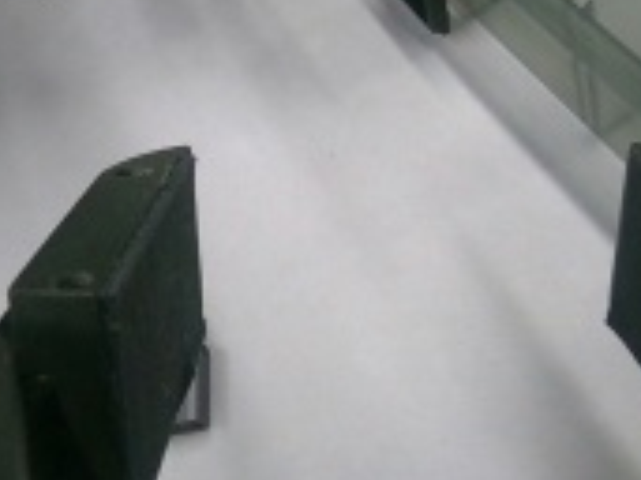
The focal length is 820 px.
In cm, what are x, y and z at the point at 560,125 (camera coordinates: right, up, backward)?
(5.3, 2.5, -17.8)

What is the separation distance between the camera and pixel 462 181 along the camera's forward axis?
180 millimetres

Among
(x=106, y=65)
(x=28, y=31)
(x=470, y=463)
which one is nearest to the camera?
(x=470, y=463)

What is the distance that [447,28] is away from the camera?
0.638 ft

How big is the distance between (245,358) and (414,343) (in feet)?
0.123

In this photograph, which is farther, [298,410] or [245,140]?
[245,140]

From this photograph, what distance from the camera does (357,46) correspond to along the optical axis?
0.209 m

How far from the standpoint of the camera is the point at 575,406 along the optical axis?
0.489ft

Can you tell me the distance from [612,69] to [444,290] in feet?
0.185

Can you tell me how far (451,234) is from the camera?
6.87 inches

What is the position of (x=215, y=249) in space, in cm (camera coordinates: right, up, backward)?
(-2.5, -0.2, -19.5)

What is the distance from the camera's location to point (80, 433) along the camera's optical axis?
73 mm

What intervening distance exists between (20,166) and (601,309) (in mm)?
162

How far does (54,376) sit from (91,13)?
0.206 m

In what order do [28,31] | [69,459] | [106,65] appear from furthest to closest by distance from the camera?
[28,31] → [106,65] → [69,459]

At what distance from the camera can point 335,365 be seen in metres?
0.170

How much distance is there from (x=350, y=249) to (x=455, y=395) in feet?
0.137

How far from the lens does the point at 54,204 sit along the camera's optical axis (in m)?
0.220

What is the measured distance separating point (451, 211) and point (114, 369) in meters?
0.117

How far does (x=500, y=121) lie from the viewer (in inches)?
7.23

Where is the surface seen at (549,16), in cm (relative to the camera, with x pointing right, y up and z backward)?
(4.3, 4.1, -14.9)

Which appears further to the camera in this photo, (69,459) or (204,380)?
(204,380)

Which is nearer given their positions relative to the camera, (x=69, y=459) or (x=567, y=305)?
(x=69, y=459)
